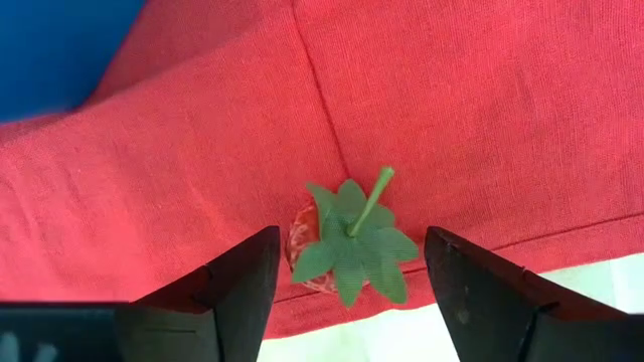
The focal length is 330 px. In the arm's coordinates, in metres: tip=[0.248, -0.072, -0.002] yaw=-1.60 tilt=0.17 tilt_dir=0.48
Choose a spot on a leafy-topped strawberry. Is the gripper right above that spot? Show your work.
Leafy-topped strawberry: at (346, 241)
Spot straight below the gripper: (354, 240)
Gap right in the image ≈ -0.002 m
Gap up in the image ≈ 0.006 m
Image right, in the arm's axes = (cos(yaw), sin(yaw)) = (cos(-1.60), sin(-1.60)) = (-0.029, -1.000)
Image up, in the arm's axes = (-sin(yaw), cos(yaw)) = (1.000, -0.029)
Move = gap right × image right + gap up × image up = -0.002 × (-0.029, -1.000) + 0.006 × (1.000, -0.029) = (0.006, 0.002) m
Target = tip + move = (0.248, -0.072) + (0.006, 0.002) = (0.254, -0.070) m
Length of the move = √(0.006² + 0.002²) = 0.006 m
Lined up (within 0.02 m)? 0.006 < 0.02, so yes
